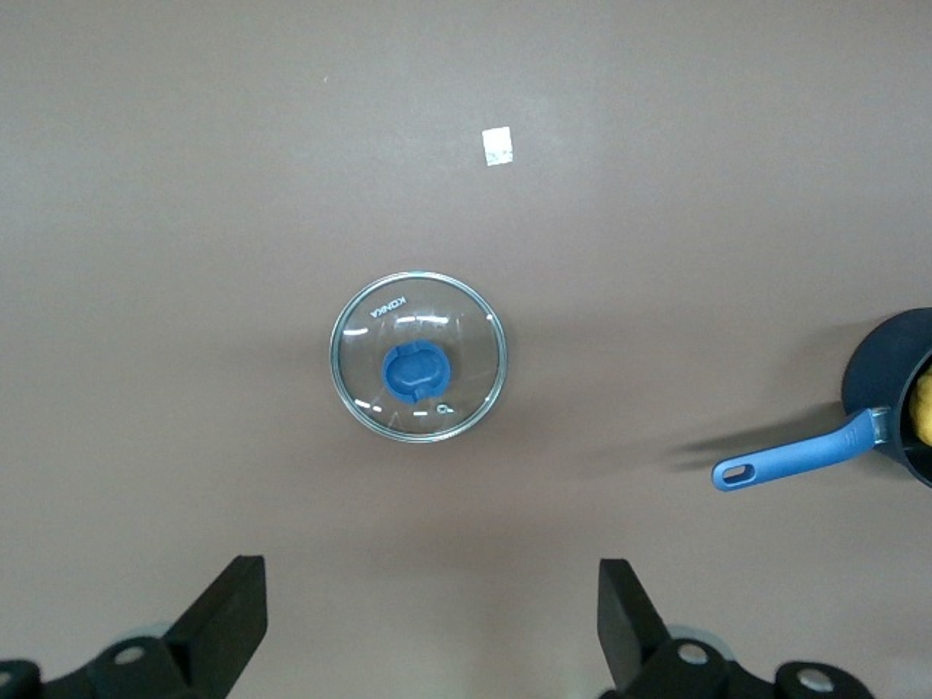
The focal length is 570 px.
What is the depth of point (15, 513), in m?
0.583
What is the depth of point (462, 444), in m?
0.577
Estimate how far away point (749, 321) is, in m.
0.555
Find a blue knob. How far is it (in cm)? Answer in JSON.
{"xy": [415, 367], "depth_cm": 50.1}
